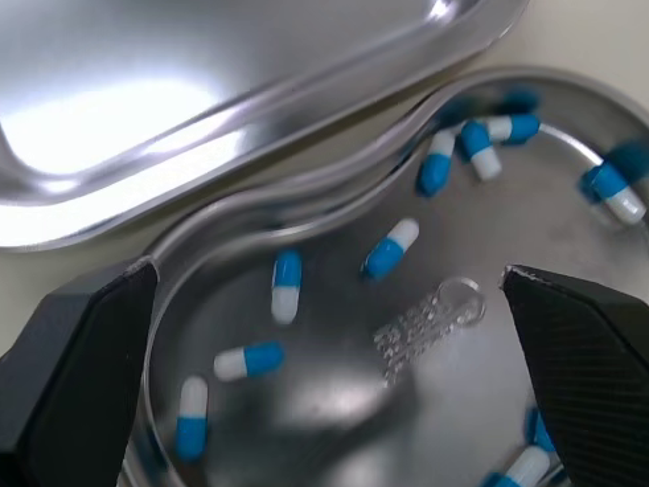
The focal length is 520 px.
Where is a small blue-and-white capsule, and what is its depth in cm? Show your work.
Pixel: (190, 437)
Endpoints: (190, 461), (193, 376)
Span in the image = sqrt((193 - 190)**2 + (461 - 376)**2) = 85 px
Real span ~ 2.2 cm
Depth = focal length * real span / span in the image = 520 * 2.2 / 85 = 13.5 cm
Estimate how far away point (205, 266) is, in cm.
14.9
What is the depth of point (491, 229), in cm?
16.2
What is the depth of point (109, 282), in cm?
7.9
